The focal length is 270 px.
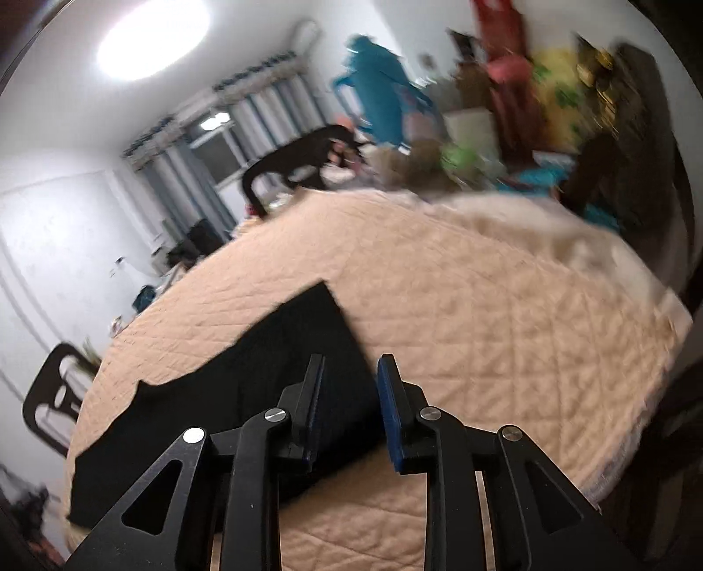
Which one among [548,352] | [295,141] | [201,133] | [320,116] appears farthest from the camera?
[320,116]

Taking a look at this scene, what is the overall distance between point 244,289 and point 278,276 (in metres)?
0.07

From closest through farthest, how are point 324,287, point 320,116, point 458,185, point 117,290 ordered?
point 324,287
point 458,185
point 117,290
point 320,116

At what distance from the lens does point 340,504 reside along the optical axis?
12.0 cm

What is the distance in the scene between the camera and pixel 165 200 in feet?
10.85

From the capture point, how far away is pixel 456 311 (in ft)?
0.64

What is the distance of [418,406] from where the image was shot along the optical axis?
0.08 meters

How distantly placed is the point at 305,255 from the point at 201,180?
13.492 feet

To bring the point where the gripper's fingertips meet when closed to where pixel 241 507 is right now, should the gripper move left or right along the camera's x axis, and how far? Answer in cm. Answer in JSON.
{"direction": "left", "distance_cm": 2.5}

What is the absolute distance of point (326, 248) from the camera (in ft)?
1.26

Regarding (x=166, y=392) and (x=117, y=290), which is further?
(x=117, y=290)

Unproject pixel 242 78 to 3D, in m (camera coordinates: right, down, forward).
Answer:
(-1.661, -3.330, 2.914)

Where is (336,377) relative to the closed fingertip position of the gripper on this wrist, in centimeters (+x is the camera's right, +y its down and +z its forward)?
(-1.0, 1.8, 4.1)

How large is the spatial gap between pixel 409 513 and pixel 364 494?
0.03 meters

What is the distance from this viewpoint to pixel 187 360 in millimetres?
320

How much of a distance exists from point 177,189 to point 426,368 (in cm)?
447.9

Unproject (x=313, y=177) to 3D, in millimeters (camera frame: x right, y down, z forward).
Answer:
(-111, -351, 757)

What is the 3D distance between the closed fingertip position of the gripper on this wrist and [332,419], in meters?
0.04

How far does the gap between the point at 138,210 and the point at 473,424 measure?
4.22 metres

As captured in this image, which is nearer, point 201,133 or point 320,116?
point 201,133

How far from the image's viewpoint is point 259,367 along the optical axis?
21.0 centimetres

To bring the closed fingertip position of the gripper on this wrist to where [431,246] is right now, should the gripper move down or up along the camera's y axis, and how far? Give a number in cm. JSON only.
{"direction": "up", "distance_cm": 8.7}

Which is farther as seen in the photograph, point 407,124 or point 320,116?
point 320,116

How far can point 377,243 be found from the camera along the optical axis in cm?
33.0

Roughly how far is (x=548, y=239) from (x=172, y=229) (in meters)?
4.60

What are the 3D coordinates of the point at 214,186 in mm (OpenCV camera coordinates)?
(-2113, -1666, 3579)

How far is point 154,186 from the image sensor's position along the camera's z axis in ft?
10.28
